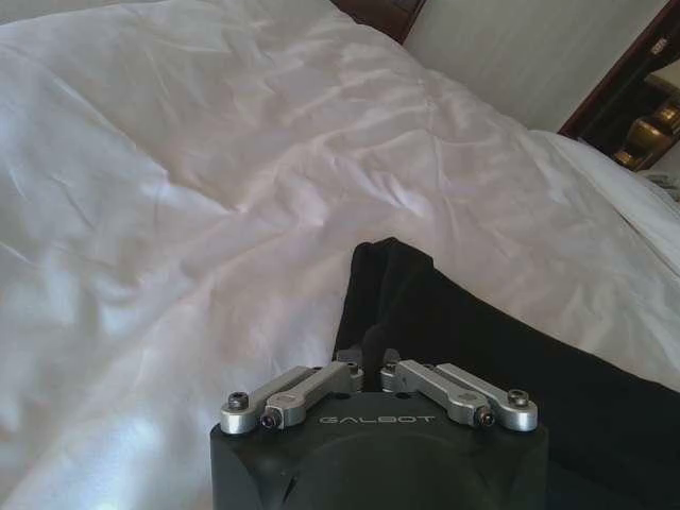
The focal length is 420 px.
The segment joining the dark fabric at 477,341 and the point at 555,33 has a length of 11.7 ft.
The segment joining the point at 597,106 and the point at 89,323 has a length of 12.8 ft.
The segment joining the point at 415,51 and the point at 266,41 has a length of 9.6 ft.
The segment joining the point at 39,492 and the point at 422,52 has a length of 11.7 ft.
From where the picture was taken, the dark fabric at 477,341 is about 1.2 ft away.
